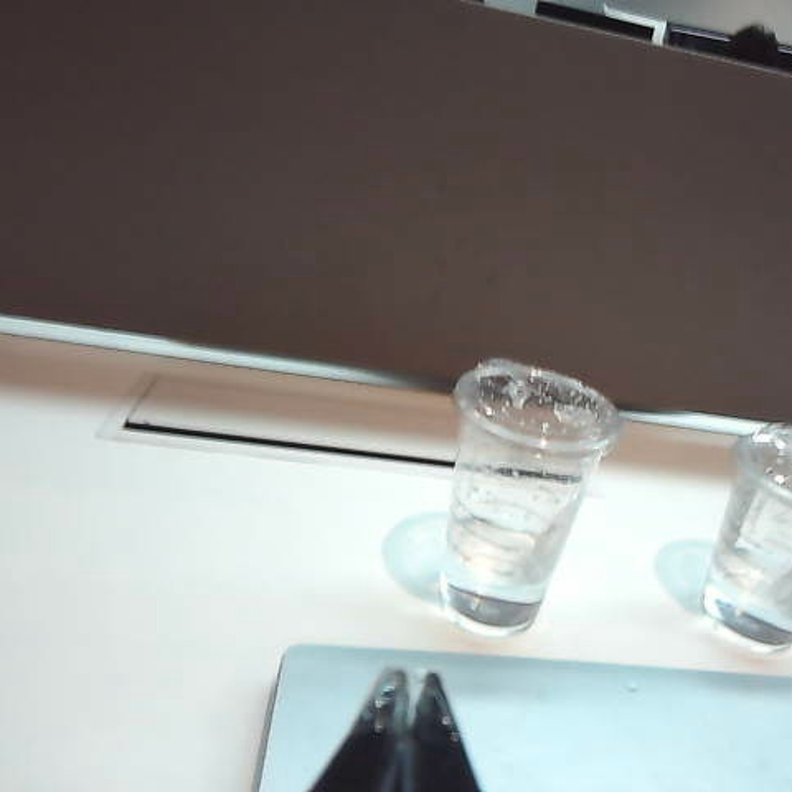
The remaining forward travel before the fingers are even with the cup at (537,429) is 27.6 centimeters.
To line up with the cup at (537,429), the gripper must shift right.
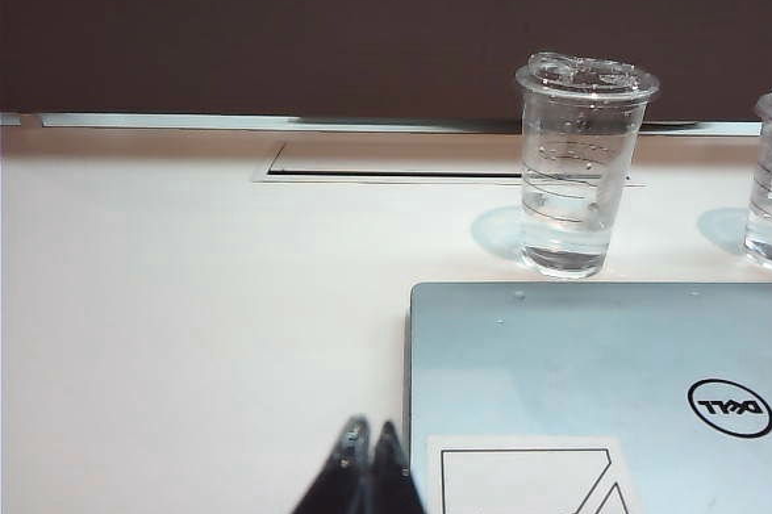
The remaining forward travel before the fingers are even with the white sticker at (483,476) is 11.1 centimeters.
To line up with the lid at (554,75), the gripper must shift right.
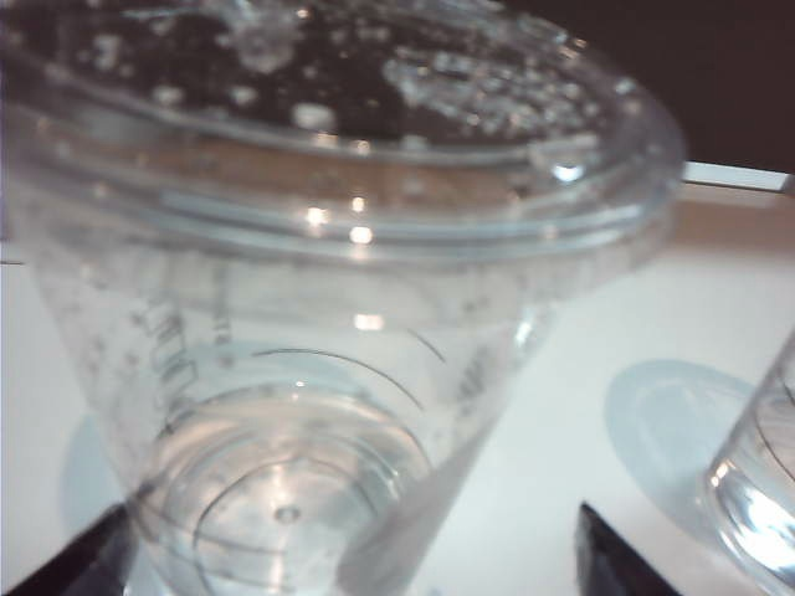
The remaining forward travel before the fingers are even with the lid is 37.7 centimeters.
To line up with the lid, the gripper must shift right.
